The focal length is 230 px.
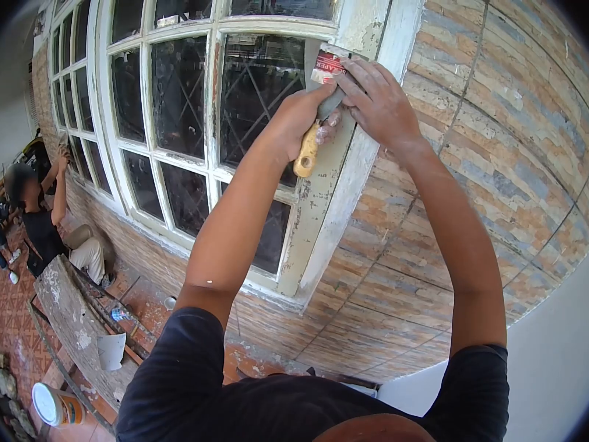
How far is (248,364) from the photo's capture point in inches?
48.86

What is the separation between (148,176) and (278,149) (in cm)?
69.5

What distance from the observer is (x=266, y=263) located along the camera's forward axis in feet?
2.47

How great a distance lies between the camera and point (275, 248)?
2.397ft

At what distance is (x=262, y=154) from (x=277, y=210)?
0.48 meters

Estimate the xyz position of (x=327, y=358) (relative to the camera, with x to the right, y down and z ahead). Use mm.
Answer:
(189, 778, 1099)

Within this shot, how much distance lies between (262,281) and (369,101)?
69.5cm

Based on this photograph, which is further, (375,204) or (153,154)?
(153,154)

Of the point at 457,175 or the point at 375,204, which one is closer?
the point at 457,175

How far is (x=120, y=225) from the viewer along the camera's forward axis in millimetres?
1016

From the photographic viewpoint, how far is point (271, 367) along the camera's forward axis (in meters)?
1.26

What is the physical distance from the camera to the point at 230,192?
288mm

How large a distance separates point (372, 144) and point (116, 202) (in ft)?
3.83

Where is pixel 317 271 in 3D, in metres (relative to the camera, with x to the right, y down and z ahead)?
(0.067, 0.148, 0.659)

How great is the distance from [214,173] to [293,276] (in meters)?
0.40

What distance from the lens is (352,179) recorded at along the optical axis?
1.448 feet

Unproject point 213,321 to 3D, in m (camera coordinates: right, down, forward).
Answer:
(-0.100, 0.125, 0.249)

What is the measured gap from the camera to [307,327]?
2.901ft

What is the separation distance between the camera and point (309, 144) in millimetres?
306

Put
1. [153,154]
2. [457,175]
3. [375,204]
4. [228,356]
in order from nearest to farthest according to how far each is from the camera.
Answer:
[457,175]
[375,204]
[153,154]
[228,356]

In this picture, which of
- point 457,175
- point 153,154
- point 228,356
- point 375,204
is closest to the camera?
point 457,175

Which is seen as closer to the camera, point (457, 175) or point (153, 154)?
point (457, 175)

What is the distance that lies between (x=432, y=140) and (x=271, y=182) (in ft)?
0.92
